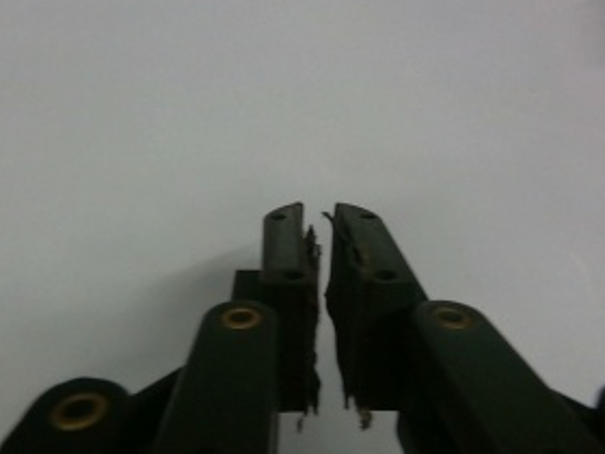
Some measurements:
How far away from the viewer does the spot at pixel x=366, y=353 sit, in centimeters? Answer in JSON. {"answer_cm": 8.0}
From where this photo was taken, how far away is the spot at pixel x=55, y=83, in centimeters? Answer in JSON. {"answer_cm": 16.8}
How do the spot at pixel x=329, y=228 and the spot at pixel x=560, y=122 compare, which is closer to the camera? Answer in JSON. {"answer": "spot at pixel x=329, y=228"}
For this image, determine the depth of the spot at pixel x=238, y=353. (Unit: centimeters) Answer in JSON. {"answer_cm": 6.4}
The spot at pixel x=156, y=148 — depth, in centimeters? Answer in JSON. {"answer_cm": 15.7}
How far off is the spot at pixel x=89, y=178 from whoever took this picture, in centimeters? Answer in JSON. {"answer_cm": 14.8}
